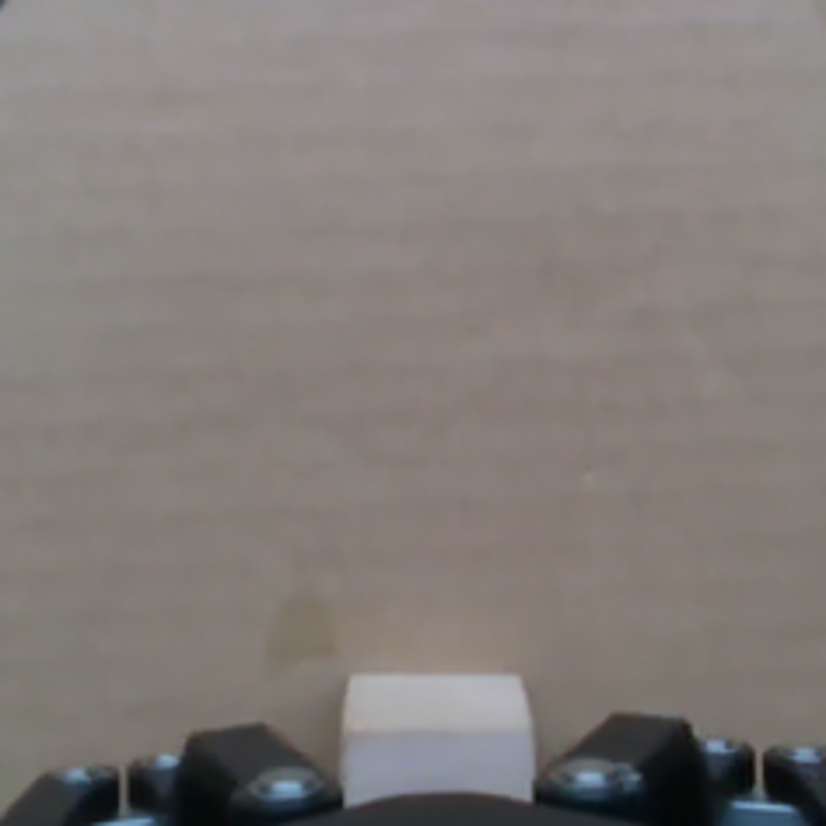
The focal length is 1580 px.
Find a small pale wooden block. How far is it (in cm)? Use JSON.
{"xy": [435, 736], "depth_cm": 23.2}
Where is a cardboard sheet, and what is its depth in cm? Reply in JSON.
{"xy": [162, 355], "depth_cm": 26.0}
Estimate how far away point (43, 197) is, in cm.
25.9
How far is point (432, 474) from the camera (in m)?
0.263
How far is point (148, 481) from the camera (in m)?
0.261
